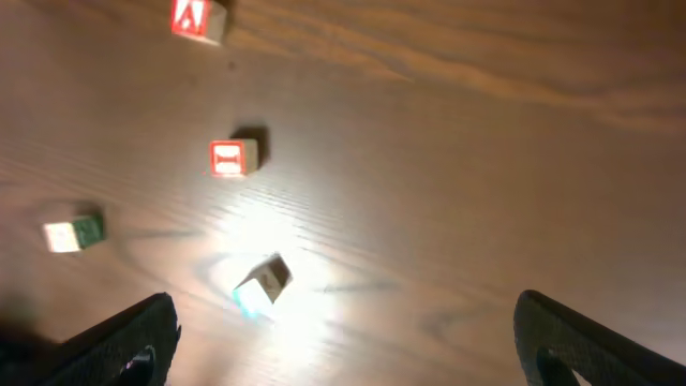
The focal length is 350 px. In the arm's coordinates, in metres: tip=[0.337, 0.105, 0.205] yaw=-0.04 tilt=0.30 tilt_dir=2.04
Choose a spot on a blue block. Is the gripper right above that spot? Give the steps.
Blue block: at (263, 284)
Going straight down, the gripper lands at: (377, 190)
Error right in the picture ≈ -0.102 m
Error up in the picture ≈ -0.088 m
Picture right, in the arm's axes = (cos(yaw), sin(yaw)) = (cos(-0.04), sin(-0.04)) = (0.999, -0.040)
Picture up, in the arm's axes = (-sin(yaw), cos(yaw)) = (0.040, 0.999)
Move = error right × picture right + error up × picture up = -0.102 × (0.999, -0.040) + (-0.088) × (0.040, 0.999) = (-0.105, -0.084) m
Goal = tip + move = (0.337, 0.105) + (-0.105, -0.084) = (0.232, 0.021) m
Length of the move = √((-0.105)² + (-0.084)²) = 0.134 m
Lined up (within 0.02 m)? 0.134 ≥ 0.02, so no
